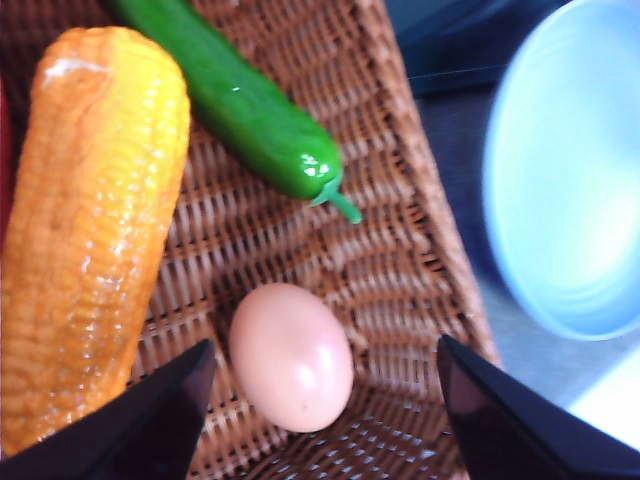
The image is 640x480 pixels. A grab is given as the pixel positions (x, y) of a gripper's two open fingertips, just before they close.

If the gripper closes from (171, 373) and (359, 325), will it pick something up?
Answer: Yes

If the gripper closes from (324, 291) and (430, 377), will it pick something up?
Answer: No

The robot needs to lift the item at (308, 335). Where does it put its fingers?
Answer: [[194, 376], [344, 327]]

